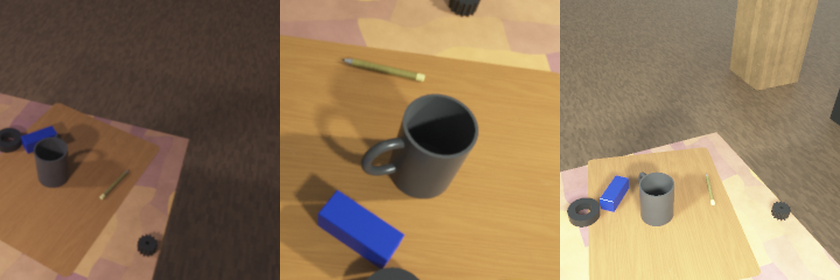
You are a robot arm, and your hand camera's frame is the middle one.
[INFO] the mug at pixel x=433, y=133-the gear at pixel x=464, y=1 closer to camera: mug
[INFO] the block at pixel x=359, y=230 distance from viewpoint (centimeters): 38.1
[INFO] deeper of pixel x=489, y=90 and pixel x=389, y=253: pixel x=489, y=90
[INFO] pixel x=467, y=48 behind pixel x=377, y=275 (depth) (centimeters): 20.0
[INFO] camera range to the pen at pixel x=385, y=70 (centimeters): 51.9
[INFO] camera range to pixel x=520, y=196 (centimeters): 47.3
